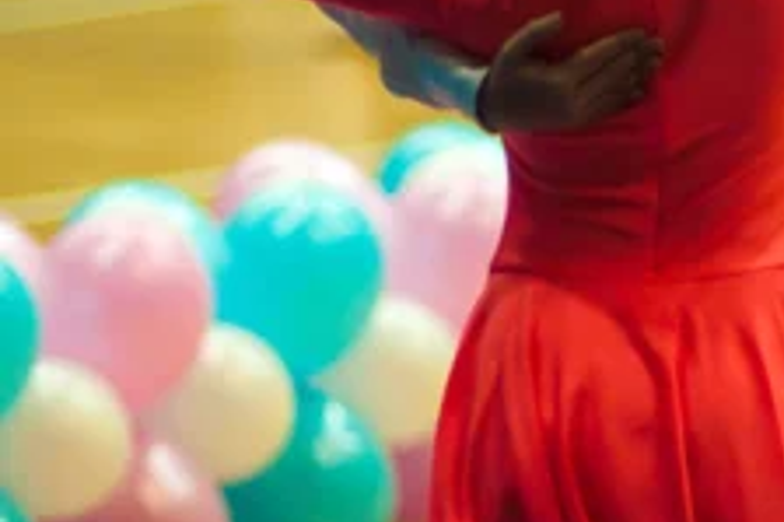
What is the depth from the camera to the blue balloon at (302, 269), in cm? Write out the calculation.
Opposite edges: (300, 180), (300, 380)
True size across the view ~ 26.2 cm
Size in pixels = 380 - 180 = 200 px
Focal length ~ 6510 px
Depth = focal length * true size / size in pixels = 6510 * 26.2 / 200 = 852.8 cm
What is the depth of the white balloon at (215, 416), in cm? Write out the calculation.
Opposite edges: (268, 347), (194, 466)
True size across the view ~ 17.9 cm
Size in pixels = sqrt((268 - 194)**2 + (466 - 347)**2) = 140 px
Depth = focal length * true size / size in pixels = 6510 * 17.9 / 140 = 832.3 cm
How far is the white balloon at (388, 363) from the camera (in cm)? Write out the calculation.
Opposite edges: (442, 319), (364, 423)
True size across the view ~ 17.5 cm
Size in pixels = sqrt((442 - 364)**2 + (423 - 319)**2) = 130 px
Depth = focal length * true size / size in pixels = 6510 * 17.5 / 130 = 876.3 cm
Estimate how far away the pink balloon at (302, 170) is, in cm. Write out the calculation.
Opposite edges: (216, 194), (389, 217)
True size across the view ~ 24.1 cm
Size in pixels = sqrt((389 - 216)**2 + (217 - 194)**2) = 175 px
Depth = focal length * true size / size in pixels = 6510 * 24.1 / 175 = 896.5 cm
